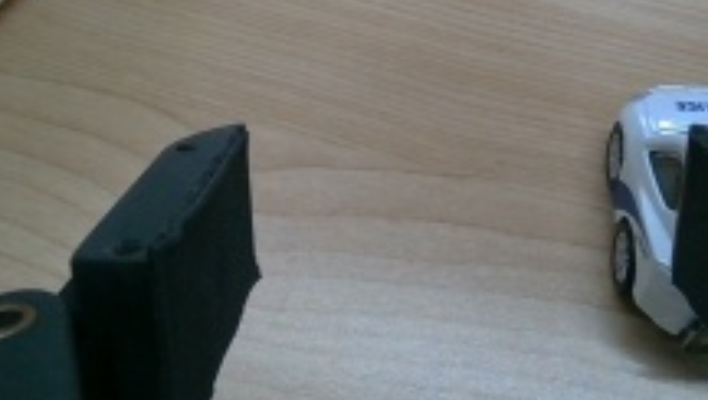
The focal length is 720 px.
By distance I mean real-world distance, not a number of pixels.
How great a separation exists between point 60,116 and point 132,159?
26 mm

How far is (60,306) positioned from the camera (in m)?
0.070

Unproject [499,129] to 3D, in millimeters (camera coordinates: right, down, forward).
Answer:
(39, -19, 187)

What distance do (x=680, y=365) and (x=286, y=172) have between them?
0.102 metres

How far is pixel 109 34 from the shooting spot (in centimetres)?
21.1

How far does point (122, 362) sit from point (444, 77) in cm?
14.2

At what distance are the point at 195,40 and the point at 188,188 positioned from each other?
13.7 cm

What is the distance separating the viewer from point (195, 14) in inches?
8.39

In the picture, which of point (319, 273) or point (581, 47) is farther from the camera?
point (581, 47)

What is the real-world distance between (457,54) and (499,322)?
80 mm

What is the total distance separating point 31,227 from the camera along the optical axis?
18.0cm

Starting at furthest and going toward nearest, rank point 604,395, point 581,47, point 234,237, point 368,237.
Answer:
point 581,47
point 368,237
point 604,395
point 234,237

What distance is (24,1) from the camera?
0.719 feet

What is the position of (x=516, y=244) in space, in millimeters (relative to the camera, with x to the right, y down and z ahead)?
(39, 10, 170)

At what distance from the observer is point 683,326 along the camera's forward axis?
5.62 inches

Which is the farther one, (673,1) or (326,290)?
(673,1)

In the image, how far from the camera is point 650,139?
0.155 meters

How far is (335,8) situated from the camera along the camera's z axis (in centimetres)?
21.2

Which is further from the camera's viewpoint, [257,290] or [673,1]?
[673,1]

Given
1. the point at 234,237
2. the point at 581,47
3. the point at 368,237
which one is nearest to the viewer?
the point at 234,237

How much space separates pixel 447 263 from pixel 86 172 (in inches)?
3.73

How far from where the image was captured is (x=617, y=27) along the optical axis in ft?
0.666

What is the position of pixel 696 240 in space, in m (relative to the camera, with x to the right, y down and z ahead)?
(0.046, 0.005, 0.093)
